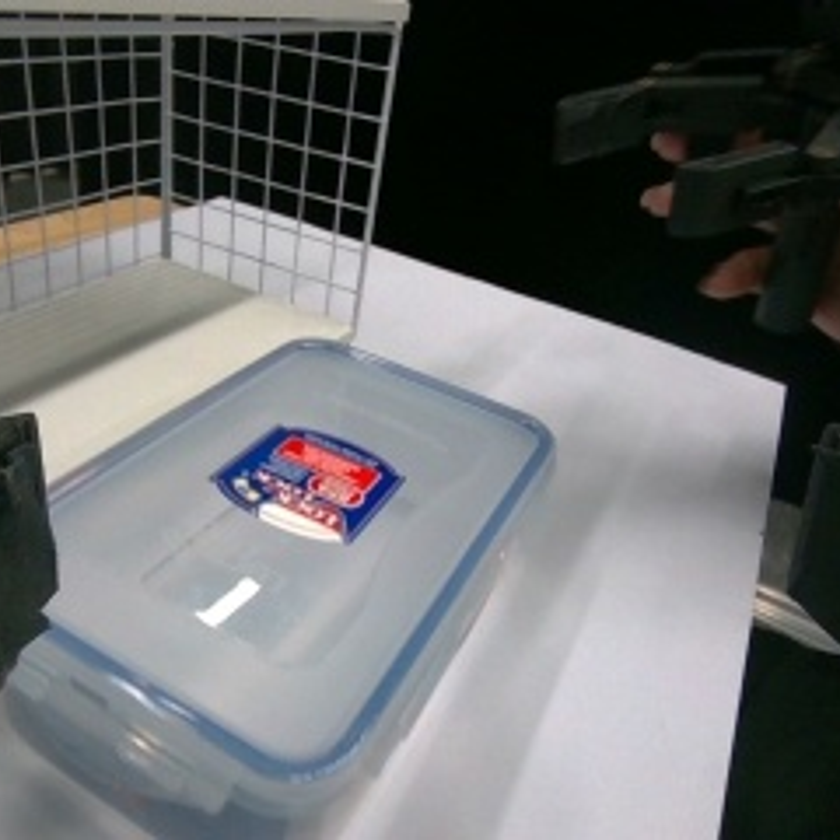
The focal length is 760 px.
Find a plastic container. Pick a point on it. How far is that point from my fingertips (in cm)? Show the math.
Where the fingertips would meet: pixel (414, 470), depth: about 11.4 cm
Plastic container: pixel (281, 530), depth: about 22.5 cm
Forward = object depth - fingertip depth = 22.5 - 11.4 = 11.1 cm
Right of the fingertips: about -3.0 cm
Down from the fingertips: about 2.5 cm
Straight-line distance = sqrt(forward^2 + right^2 + down^2) = sqrt(11.1^2 + (-3.0)^2 + 2.5^2) = 11.8 cm
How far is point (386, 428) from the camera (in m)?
0.284
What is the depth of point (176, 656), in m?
0.185
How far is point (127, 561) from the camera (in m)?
0.209
